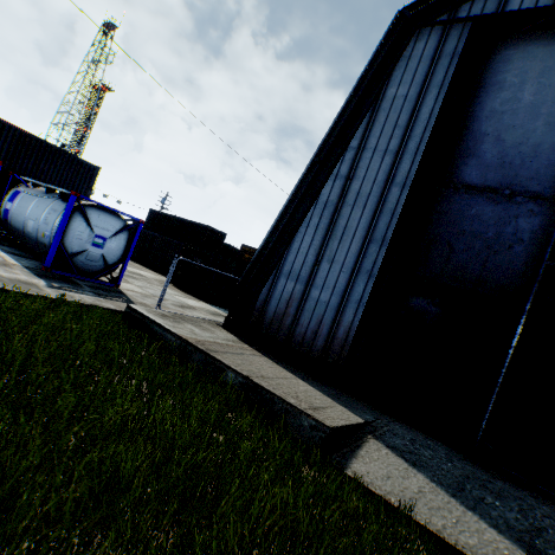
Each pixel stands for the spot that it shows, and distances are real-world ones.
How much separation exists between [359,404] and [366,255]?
4.03 meters

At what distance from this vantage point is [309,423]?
21.6 feet

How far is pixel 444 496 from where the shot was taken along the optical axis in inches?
233

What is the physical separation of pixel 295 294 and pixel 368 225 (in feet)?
9.75

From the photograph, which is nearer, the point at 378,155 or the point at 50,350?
the point at 50,350

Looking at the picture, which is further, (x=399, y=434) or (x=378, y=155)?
(x=378, y=155)

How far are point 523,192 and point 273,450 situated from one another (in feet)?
27.3

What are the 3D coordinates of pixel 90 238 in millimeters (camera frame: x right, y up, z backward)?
(-7125, 1477, -14694)

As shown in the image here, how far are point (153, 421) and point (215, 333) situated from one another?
6.21 metres

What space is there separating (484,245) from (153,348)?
27.3ft

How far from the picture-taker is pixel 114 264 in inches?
624

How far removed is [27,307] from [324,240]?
7.63 m

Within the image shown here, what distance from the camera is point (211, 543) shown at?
127 inches

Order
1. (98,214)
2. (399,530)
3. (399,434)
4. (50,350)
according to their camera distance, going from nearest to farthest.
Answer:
1. (399,530)
2. (50,350)
3. (399,434)
4. (98,214)

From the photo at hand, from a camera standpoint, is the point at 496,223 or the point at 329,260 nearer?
the point at 496,223

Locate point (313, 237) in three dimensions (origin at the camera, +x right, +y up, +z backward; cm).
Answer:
(111, 123, -1170)

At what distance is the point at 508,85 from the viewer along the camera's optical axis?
988 centimetres

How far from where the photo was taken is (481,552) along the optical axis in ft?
16.1

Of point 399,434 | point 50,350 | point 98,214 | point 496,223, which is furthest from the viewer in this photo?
point 98,214

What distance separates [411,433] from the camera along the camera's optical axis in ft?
25.8

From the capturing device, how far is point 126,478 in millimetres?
3705

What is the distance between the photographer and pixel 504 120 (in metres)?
9.72

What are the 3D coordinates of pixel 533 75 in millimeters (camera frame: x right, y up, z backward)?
(6486, 5119, -9581)
